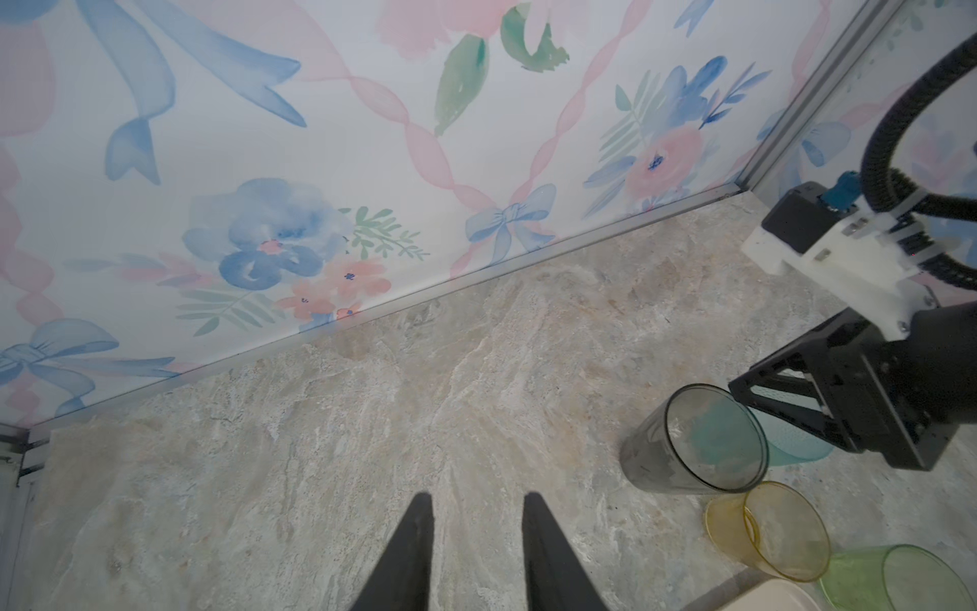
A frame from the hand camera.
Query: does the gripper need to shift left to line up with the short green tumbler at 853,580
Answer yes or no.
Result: No
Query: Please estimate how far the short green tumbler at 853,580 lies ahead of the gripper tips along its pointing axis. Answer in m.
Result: 0.115 meters forward.
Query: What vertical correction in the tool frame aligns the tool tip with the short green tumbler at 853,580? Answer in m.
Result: 0.264 meters down.
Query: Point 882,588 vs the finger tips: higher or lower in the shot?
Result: Lower.
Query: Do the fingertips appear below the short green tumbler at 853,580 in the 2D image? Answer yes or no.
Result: No.
